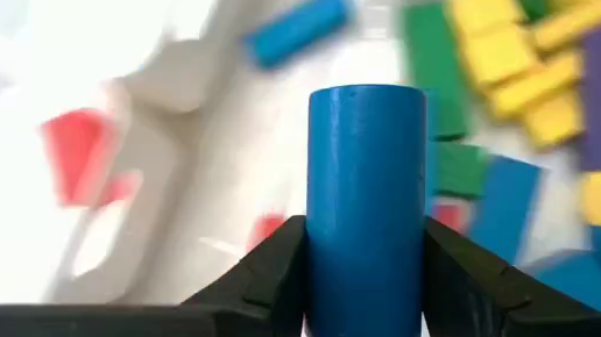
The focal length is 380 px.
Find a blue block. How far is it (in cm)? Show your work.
Pixel: (511, 180)
Edges: (479, 201), (529, 216)
Span in the image = √((529 - 479)² + (216 - 201)²) = 52 px
Actual span ≈ 2.8 cm
Distance from the camera = focal length × actual span / span in the image = 380 × 2.8 / 52 = 20.5 cm
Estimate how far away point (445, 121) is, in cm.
22.6
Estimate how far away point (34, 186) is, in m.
0.283
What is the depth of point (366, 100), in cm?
8.5
